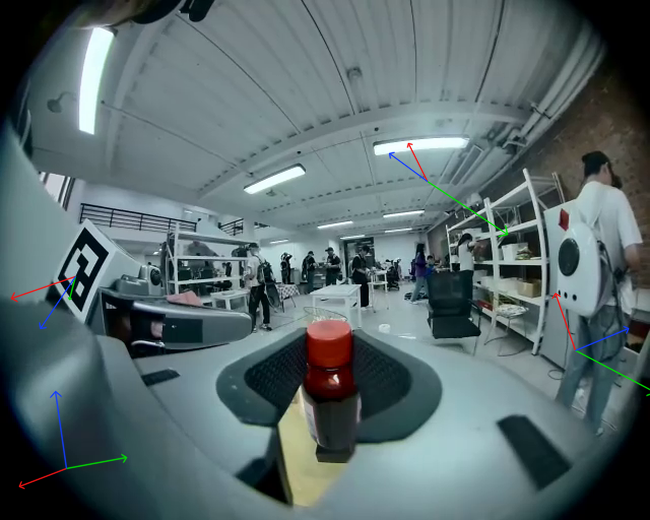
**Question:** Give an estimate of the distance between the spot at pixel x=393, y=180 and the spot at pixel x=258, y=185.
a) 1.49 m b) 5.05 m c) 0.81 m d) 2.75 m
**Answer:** d

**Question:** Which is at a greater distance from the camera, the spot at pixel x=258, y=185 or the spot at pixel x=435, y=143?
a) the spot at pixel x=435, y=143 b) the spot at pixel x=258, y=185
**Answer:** b

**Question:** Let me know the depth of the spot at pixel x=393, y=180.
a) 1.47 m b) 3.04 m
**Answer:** b

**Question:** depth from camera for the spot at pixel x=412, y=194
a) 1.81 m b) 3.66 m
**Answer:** b

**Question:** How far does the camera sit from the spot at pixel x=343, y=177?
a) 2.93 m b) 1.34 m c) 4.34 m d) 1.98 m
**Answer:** a

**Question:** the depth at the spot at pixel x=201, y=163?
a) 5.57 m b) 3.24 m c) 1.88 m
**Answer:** c

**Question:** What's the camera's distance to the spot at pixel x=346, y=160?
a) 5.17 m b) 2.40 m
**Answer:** b

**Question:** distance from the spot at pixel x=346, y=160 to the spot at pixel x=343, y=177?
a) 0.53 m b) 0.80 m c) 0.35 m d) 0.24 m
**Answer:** a

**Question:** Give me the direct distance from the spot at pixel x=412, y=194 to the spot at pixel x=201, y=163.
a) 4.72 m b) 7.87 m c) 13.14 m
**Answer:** a

